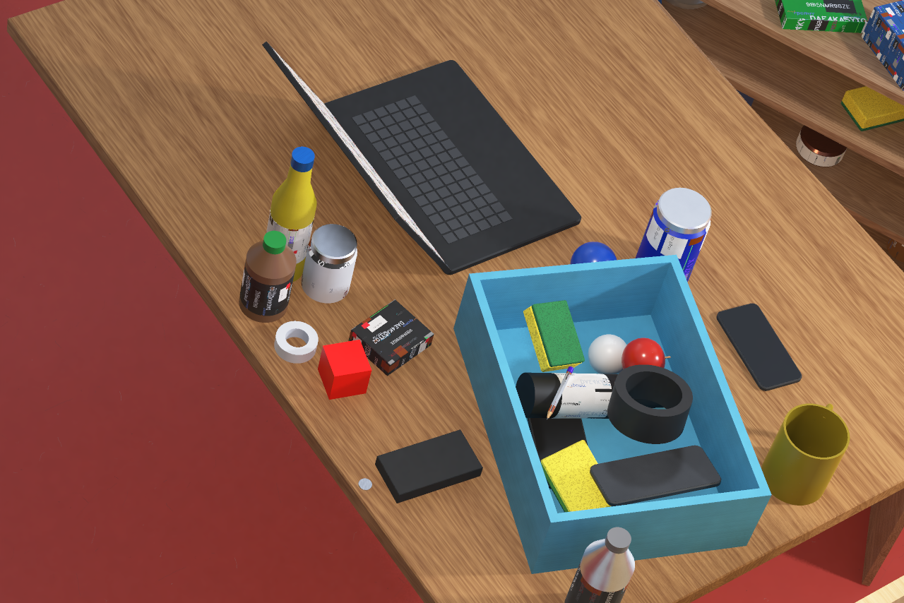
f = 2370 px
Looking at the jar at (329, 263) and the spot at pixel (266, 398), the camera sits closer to the jar at (329, 263).
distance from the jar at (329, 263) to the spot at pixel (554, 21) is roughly 0.71 m
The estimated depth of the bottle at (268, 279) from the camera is 3.14 m.
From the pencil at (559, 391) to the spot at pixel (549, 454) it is 0.09 m.
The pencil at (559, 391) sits 3.12 m from the camera.
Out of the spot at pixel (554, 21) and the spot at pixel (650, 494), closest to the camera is the spot at pixel (650, 494).
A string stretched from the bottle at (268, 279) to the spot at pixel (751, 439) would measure 0.69 m.
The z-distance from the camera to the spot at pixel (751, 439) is 3.24 m.
